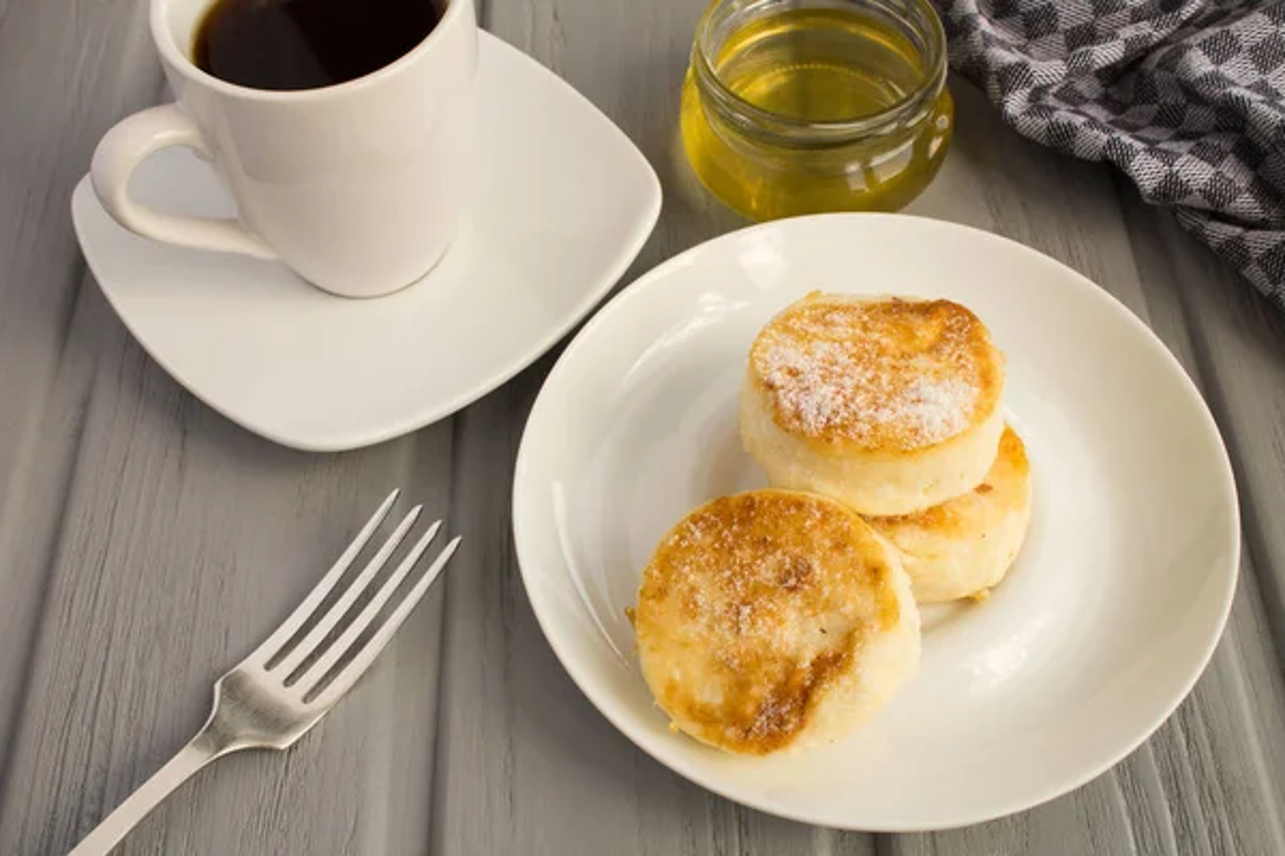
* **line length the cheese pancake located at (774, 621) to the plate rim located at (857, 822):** 2 inches
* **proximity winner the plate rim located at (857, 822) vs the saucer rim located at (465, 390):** the plate rim
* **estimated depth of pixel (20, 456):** 23 inches
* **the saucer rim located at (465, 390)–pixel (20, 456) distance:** 6 inches
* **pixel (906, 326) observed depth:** 20 inches
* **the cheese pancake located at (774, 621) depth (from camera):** 19 inches
